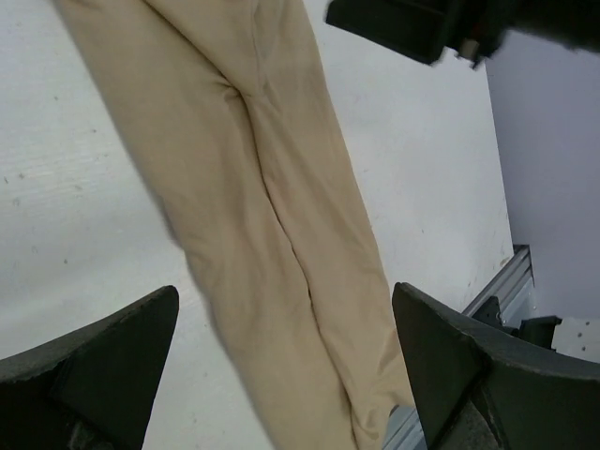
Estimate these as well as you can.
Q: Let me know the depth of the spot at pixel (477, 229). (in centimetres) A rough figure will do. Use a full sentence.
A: The spot at pixel (477, 229) lies at roughly 63 cm from the camera.
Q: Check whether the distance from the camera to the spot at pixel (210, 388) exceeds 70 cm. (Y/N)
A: N
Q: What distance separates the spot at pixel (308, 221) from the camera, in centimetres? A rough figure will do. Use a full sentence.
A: Relative to the camera, the spot at pixel (308, 221) sits at a depth of 37 cm.
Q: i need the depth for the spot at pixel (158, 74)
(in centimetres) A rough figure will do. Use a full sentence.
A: The spot at pixel (158, 74) has a depth from the camera of 28 cm.
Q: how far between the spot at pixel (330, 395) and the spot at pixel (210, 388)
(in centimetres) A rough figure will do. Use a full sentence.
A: The Euclidean distance from the spot at pixel (330, 395) to the spot at pixel (210, 388) measures 14 cm.
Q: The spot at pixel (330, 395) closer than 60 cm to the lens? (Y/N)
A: Y
